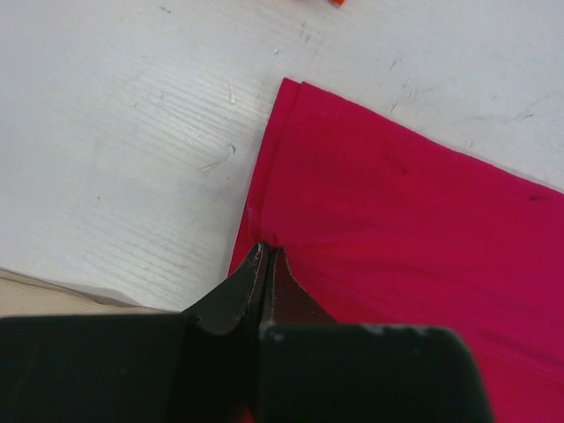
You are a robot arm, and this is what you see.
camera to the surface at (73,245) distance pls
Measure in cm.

approximately 17.9 cm

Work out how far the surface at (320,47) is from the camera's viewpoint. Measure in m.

approximately 0.178 m

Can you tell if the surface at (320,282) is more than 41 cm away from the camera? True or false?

false

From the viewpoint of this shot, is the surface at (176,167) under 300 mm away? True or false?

true

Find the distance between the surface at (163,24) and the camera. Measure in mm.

approximately 168 mm

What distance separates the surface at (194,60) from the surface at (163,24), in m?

approximately 0.022 m

